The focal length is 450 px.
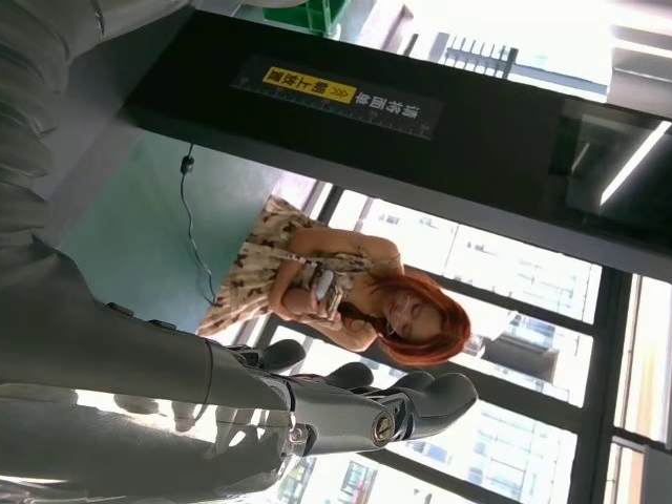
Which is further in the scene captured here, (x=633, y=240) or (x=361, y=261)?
(x=361, y=261)

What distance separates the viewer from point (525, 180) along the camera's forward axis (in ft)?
1.248

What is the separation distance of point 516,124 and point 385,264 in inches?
31.99

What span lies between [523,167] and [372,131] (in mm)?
138

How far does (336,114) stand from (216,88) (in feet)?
0.412

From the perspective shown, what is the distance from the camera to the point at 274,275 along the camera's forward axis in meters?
1.236

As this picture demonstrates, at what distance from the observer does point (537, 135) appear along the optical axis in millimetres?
400

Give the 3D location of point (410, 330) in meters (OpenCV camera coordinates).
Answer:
(0.181, 0.190, 1.089)

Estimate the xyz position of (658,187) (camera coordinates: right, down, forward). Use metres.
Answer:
(0.272, -0.054, 0.367)

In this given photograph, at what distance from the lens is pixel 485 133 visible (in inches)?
15.94

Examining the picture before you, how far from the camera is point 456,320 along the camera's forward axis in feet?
3.552

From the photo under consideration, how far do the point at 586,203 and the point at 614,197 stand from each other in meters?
0.025

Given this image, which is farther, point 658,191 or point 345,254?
point 345,254

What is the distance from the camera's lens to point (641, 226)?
353mm

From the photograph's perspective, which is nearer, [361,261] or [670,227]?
[670,227]

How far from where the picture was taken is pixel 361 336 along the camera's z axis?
121.3 cm

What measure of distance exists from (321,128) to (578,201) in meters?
0.233

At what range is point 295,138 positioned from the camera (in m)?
0.420

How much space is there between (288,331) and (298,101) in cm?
240.4

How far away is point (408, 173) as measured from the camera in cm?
39.3

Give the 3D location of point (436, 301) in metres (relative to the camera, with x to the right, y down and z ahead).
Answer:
(0.247, 0.122, 1.100)
